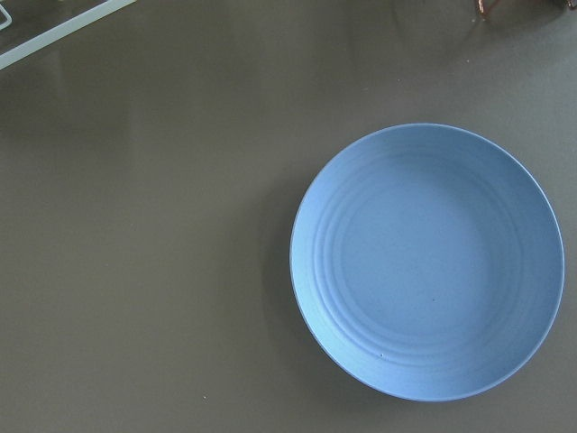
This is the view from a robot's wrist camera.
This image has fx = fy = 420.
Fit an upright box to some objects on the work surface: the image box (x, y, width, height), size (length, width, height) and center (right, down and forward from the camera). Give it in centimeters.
blue plate: [290, 124, 273, 277]; [21.8, 21.7, 2.6]; [11.4, 3.6, 35.2] cm

